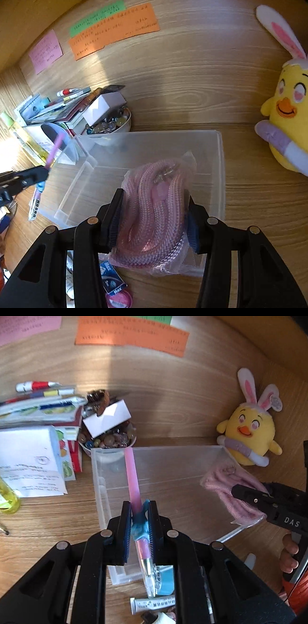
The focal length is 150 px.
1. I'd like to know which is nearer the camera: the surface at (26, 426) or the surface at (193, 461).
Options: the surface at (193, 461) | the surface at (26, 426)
the surface at (26, 426)
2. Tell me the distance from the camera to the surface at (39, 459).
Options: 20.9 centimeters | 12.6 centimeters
12.6 centimeters
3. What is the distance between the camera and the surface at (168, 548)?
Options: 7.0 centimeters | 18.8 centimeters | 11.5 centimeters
7.0 centimeters
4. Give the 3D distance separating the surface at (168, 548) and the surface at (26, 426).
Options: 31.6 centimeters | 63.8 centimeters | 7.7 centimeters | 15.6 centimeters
15.6 centimeters
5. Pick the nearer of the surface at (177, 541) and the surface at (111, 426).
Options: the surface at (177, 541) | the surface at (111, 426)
the surface at (177, 541)
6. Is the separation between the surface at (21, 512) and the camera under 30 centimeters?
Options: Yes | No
Yes
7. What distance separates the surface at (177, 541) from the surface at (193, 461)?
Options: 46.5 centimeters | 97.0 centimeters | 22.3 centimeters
22.3 centimeters
